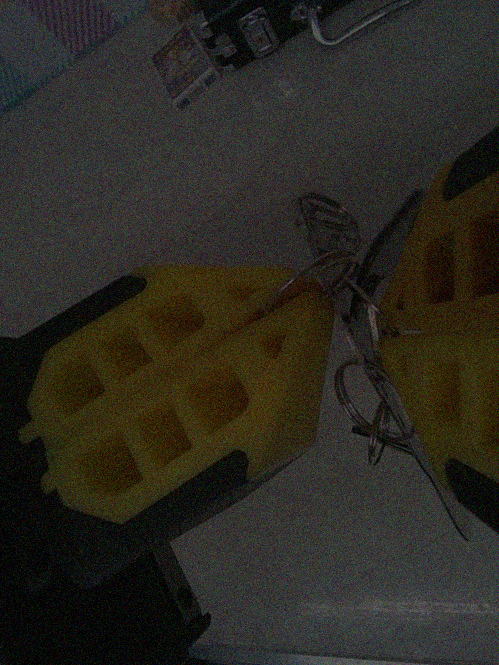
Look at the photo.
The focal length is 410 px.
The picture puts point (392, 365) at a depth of 8.3 cm.
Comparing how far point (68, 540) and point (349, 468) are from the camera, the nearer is point (68, 540).
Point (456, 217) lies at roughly 6.0 cm from the camera.
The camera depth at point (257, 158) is 39.3 cm.
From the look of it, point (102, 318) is 8.5 cm from the camera.
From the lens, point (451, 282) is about 7.3 cm away.
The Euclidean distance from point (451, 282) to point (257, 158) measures 36.0 cm.
